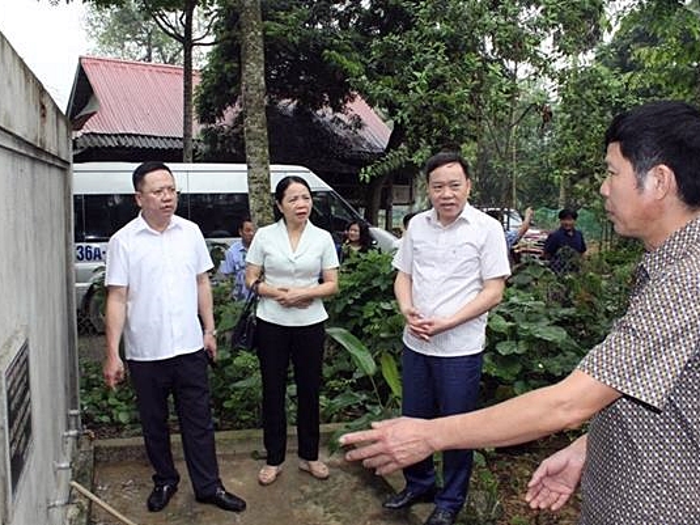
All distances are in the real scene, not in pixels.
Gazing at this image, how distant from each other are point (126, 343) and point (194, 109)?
10.6 meters

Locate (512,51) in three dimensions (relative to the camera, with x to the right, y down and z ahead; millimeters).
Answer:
(1599, -2075, 6934)

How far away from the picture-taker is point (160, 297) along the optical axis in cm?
337

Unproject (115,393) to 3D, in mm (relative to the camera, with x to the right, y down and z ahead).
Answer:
(-1617, 904, 4926)

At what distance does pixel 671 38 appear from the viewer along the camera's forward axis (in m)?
7.78

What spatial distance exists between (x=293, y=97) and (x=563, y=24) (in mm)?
6595

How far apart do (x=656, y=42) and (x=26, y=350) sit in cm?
2054

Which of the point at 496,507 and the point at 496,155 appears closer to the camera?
the point at 496,507

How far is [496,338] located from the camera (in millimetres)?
4534

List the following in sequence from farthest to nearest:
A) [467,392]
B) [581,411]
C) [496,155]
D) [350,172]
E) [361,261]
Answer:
[350,172], [496,155], [361,261], [467,392], [581,411]

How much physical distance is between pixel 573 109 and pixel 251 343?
5559 mm

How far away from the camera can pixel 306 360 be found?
3.69 m

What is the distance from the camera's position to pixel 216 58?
12189mm

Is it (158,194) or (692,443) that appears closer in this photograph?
(692,443)

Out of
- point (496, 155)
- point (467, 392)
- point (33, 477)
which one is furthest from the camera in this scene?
point (496, 155)

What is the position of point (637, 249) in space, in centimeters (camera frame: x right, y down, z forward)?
(447, -20, 1088)

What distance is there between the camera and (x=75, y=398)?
3.88 metres

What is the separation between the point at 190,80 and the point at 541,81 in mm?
5784

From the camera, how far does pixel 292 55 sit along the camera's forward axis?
11.8 m

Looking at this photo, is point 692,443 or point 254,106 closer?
point 692,443

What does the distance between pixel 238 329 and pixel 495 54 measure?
4.49 meters

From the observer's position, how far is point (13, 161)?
2173 mm

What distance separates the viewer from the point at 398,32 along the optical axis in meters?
11.2
